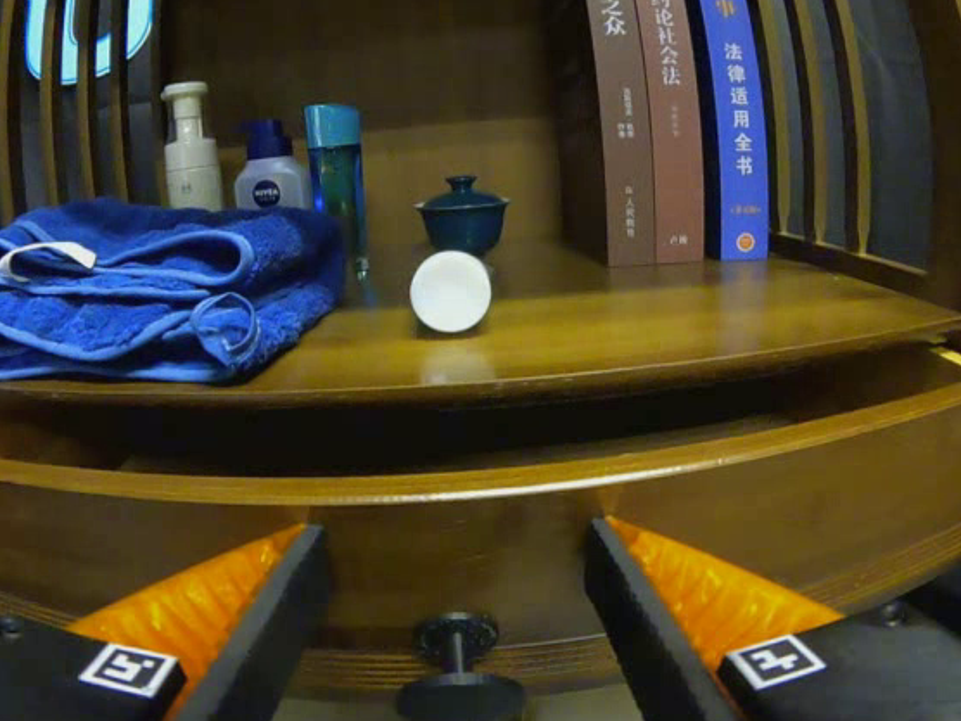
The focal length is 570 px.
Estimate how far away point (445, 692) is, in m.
0.096
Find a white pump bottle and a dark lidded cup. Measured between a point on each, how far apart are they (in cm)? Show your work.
White pump bottle: at (189, 149), depth ≈ 37.4 cm
Dark lidded cup: at (462, 216), depth ≈ 40.0 cm
Gap across the image ≈ 21.1 cm
Depth gap = 40.0 - 37.4 = 2.6 cm
Total distance = sqrt(gap across the image^2 + depth gap^2) = sqrt(21.1^2 + 2.6^2) = 21.3 cm
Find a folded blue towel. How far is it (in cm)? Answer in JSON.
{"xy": [144, 289], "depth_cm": 20.4}
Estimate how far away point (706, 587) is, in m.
0.095
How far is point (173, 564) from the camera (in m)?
0.133
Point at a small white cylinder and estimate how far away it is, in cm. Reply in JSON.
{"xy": [451, 289], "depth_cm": 24.2}
